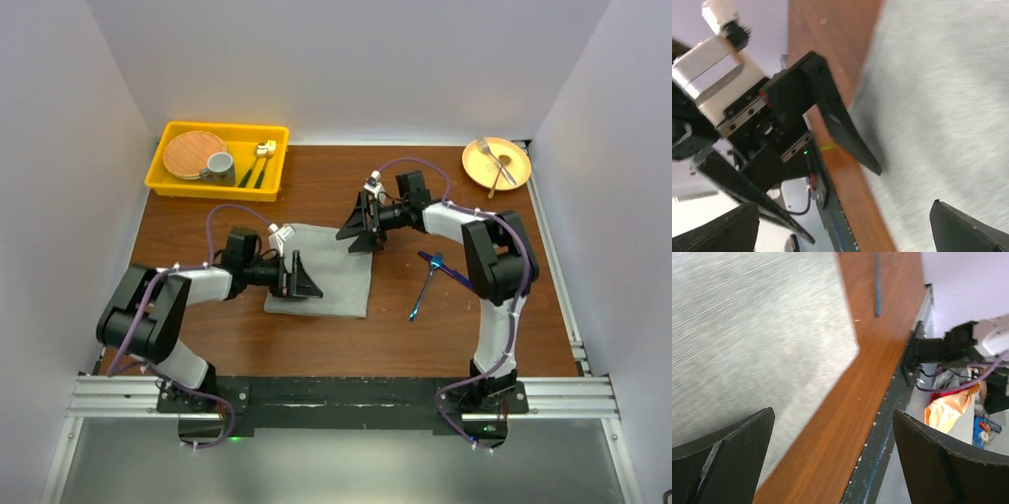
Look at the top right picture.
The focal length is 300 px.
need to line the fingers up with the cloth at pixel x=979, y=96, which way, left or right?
right
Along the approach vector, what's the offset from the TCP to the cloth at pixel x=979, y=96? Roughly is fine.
approximately 7 centimetres
